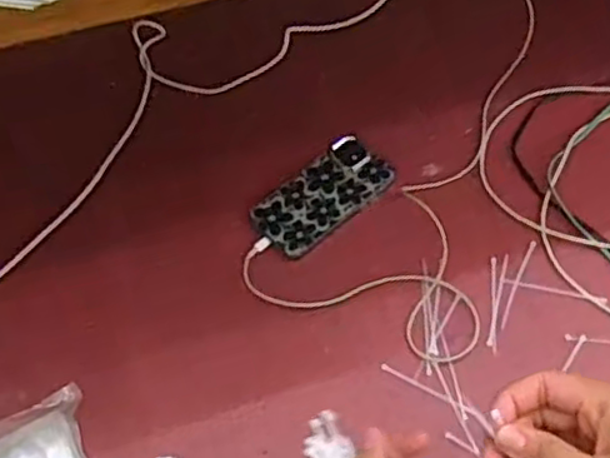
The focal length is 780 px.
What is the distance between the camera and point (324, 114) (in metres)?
0.811

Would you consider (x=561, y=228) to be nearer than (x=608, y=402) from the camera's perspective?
No

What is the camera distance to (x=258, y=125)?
798 millimetres

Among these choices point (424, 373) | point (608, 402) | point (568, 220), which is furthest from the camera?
point (568, 220)

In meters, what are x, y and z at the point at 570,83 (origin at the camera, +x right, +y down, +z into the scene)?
(0.292, -0.160, 0.849)

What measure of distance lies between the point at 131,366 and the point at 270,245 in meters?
0.169

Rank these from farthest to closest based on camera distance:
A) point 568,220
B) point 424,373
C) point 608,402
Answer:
1. point 568,220
2. point 424,373
3. point 608,402

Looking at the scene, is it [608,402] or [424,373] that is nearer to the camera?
[608,402]

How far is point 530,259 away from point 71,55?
55.8 cm

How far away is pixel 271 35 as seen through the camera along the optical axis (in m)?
0.836

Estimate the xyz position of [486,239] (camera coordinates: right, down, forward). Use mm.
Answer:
(176, 10, 745)

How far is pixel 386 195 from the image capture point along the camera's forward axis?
30.47 inches

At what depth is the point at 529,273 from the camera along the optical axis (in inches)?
28.41

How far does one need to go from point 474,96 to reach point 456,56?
0.149 feet

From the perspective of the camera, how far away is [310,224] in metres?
0.761

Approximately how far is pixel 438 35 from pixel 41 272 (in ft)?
1.515

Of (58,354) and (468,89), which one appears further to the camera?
(468,89)

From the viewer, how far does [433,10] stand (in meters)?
0.814

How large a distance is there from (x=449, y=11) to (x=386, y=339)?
35.4 cm

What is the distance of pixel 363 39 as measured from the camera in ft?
2.684

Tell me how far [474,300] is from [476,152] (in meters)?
0.173

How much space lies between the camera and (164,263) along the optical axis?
743mm

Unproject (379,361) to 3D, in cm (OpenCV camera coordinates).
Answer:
(6.6, 11.8, 68.7)
